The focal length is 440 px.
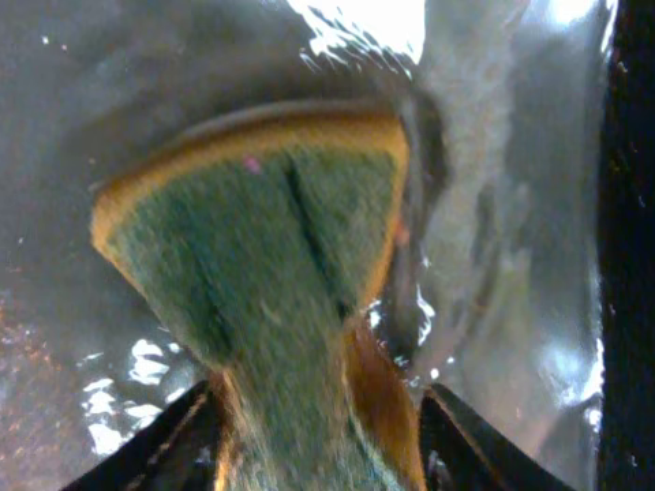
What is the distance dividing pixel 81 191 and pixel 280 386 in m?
0.054

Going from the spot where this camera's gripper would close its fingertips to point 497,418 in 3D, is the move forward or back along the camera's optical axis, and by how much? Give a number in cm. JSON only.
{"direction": "forward", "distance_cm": 2.5}

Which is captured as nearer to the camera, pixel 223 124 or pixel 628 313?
pixel 223 124

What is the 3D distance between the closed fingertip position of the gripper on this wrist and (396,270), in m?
0.034

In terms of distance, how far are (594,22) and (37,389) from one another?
0.463ft

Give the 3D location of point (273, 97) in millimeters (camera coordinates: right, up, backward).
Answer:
(-10, 27, -80)

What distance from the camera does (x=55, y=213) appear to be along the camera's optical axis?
87 millimetres

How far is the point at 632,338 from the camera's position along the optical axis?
102mm

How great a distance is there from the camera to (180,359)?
0.099 metres

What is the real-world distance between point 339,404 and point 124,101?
2.72 inches

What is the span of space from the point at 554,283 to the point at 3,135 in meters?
0.121

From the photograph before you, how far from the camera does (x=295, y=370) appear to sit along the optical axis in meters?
0.082

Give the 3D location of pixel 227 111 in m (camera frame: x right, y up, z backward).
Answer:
(-0.018, 0.024, -0.080)

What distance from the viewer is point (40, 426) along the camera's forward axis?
4.10 inches

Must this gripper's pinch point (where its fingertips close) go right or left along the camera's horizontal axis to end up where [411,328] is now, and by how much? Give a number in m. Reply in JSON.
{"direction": "right", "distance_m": 0.022}

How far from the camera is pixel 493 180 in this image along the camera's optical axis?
9.6cm

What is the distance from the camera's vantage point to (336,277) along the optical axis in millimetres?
80

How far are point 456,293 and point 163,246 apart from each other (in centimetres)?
6.6

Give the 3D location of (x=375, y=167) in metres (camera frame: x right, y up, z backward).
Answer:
(0.009, 0.014, -0.079)

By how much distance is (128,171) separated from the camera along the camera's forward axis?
8.2cm

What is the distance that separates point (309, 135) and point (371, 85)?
1.8 centimetres

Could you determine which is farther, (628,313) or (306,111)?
(628,313)

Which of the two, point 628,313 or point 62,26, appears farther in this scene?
point 628,313

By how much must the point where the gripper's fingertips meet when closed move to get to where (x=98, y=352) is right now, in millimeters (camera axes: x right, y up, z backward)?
(-50, 10, -4)

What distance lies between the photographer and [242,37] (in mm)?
78
